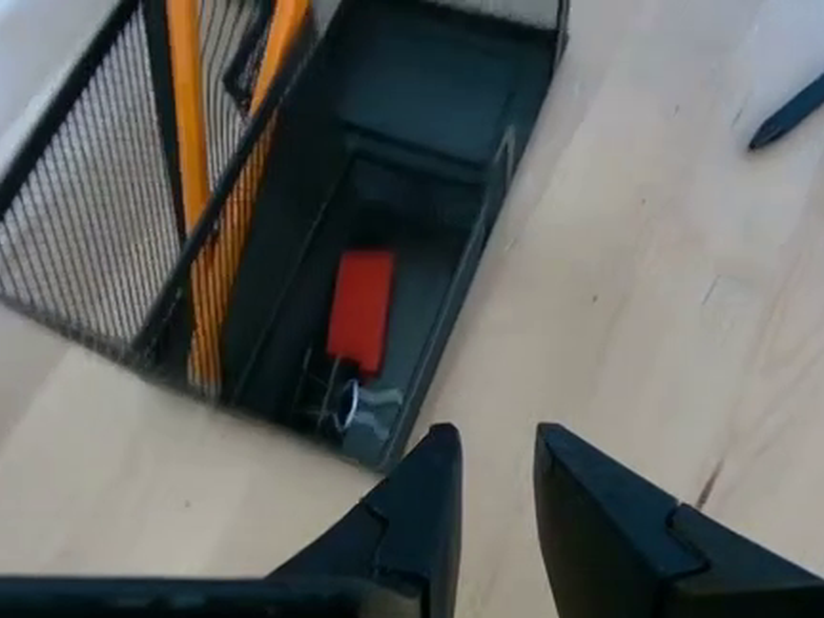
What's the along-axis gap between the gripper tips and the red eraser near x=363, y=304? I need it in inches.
Close to 5.0 in.
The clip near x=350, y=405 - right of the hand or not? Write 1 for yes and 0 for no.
0
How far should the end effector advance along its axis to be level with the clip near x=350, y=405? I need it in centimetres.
10.5 cm in the pointing direction.
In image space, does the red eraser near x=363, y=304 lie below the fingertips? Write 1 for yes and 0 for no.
0.
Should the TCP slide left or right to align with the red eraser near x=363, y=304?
It's left for the red eraser near x=363, y=304.
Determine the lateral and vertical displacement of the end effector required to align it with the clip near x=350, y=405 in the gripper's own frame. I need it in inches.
Shift 1.5 in to the left and 1.5 in down.
